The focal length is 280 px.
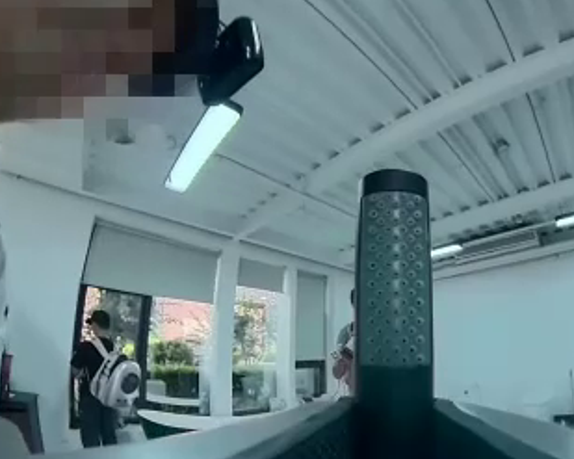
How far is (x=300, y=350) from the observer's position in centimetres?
424.2

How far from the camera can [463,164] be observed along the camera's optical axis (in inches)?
86.30

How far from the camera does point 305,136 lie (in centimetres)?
227.8

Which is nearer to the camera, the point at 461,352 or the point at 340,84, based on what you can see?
the point at 340,84

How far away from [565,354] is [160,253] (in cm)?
554.3

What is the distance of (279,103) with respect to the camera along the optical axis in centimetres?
199.8

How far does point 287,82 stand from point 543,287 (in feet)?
13.64

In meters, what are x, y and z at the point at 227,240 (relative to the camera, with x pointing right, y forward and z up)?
(-0.809, 4.000, -0.144)

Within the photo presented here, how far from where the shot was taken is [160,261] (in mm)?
3571

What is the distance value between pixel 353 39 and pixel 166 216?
2813mm

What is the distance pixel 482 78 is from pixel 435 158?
0.91 meters

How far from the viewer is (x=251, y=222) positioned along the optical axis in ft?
11.75

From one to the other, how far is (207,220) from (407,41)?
298.8cm

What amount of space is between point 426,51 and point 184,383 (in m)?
4.14

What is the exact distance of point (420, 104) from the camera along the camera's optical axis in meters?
1.75

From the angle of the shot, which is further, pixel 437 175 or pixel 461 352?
pixel 461 352

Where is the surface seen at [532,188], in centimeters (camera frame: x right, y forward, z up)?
(255.0, 223.8, 54.3)

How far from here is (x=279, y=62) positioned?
1.69 m

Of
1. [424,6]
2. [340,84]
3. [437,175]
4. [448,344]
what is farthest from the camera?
[448,344]

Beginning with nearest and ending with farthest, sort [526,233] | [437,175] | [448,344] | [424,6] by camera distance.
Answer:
1. [424,6]
2. [437,175]
3. [526,233]
4. [448,344]

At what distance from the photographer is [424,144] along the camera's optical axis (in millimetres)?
2093

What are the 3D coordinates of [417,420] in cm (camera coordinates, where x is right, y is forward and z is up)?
(4.2, 7.8, -6.8)

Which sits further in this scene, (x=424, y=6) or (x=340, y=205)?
(x=340, y=205)
